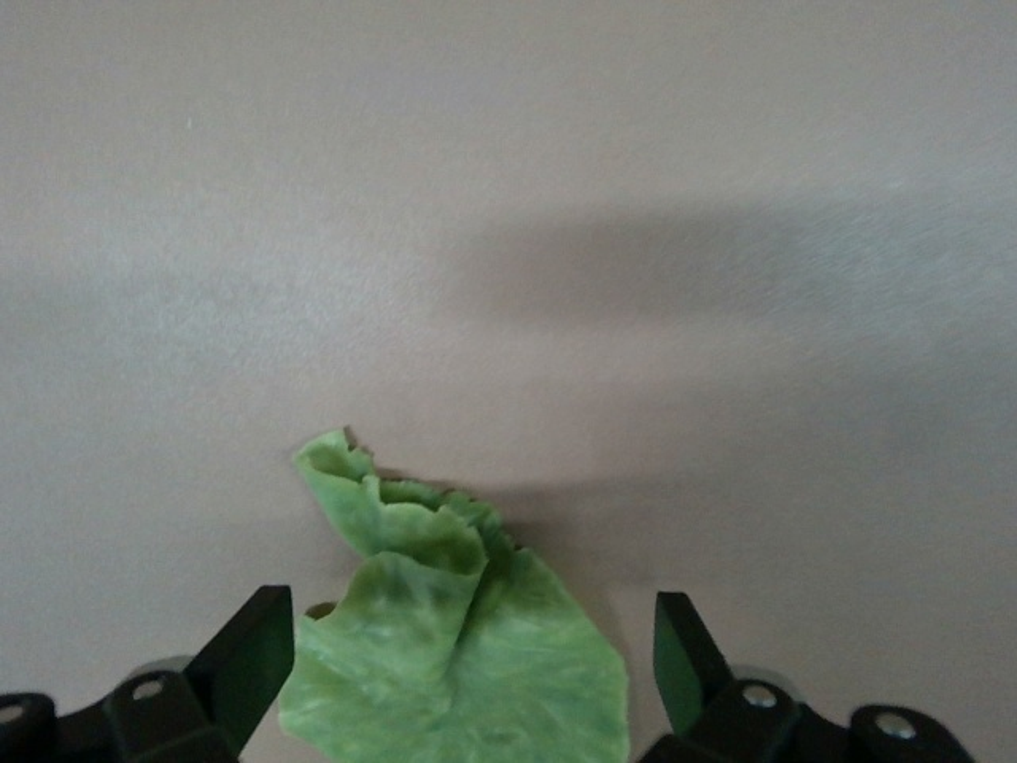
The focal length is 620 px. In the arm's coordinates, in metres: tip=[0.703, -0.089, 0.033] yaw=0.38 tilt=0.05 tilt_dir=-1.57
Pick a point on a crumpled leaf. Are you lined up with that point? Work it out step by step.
Crumpled leaf: pixel (453, 652)
Where the gripper would land: (480, 588)
Error right in the picture ≈ -0.011 m
Error up in the picture ≈ -0.027 m
Picture right, in the arm's axes = (cos(yaw), sin(yaw)) = (cos(0.38), sin(0.38)) = (0.929, 0.371)
Picture up, in the arm's axes = (-sin(yaw), cos(yaw)) = (-0.371, 0.929)
Move = error right × picture right + error up × picture up = -0.011 × (0.929, 0.371) + (-0.027) × (-0.371, 0.929) = (0.000, -0.029) m
Goal = tip + move = (0.703, -0.089) + (0.000, -0.029) = (0.703, -0.118) m
Distance to move = √(0.000² + (-0.029)²) = 0.029 m
Lined up (within 0.02 m)? 0.029 ≥ 0.02, so no
